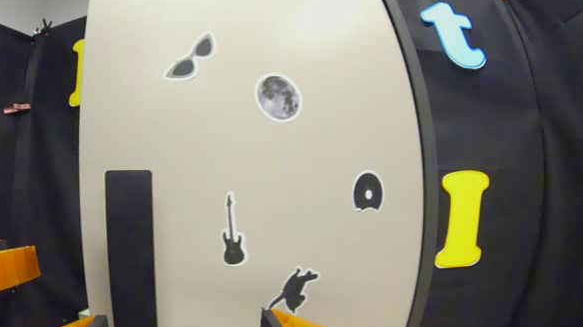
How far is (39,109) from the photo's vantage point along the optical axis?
0.83m

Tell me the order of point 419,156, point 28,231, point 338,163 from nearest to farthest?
point 338,163
point 419,156
point 28,231

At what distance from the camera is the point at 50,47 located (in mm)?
884

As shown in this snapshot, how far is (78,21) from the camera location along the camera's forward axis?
2.944ft

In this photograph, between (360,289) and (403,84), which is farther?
(403,84)

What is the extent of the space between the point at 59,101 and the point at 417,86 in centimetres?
104.3

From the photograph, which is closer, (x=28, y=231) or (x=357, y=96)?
(x=357, y=96)

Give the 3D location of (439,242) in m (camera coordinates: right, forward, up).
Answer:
(0.442, 0.832, -0.238)

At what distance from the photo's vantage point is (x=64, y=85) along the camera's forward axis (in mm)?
852

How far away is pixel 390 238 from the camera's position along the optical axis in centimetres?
32.5

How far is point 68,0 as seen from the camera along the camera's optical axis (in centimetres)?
98.0

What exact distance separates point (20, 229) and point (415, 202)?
3.529 ft

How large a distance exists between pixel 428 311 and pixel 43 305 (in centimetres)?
120.3

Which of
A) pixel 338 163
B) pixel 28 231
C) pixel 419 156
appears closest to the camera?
pixel 338 163

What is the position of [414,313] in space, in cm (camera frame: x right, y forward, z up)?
(16.7, 33.5, -19.5)

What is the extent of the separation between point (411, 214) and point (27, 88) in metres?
1.25

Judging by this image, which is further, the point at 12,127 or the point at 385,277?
the point at 12,127

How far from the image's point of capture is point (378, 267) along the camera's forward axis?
0.31 meters

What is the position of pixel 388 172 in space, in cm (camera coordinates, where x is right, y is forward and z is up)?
(10.4, 33.2, -1.0)

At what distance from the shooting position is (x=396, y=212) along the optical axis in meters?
0.33

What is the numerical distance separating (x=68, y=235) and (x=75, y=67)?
656 millimetres

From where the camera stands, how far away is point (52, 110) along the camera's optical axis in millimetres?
836
